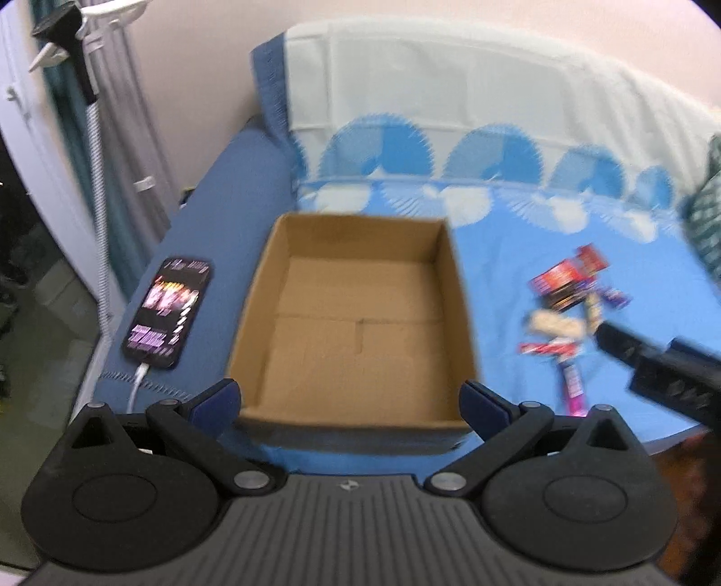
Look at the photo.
Question: Report the depth value at the lit phone at (169, 311). No need to be exact. Write numbers in words.
Answer: three hundred fifty-nine millimetres

Question: Quick one: depth of the point at (511, 127)? No need to be exact. Write numbers in words.
Answer: six hundred sixty-six millimetres

Question: distance from camera to the point at (613, 226)? No need to be exact. Write numbers in words.
Answer: seven hundred millimetres

Question: How far is it from the point at (357, 314) over to the lit phone at (169, 311)? No need to be exact. Write numbers in words.
Answer: two hundred eighty-six millimetres

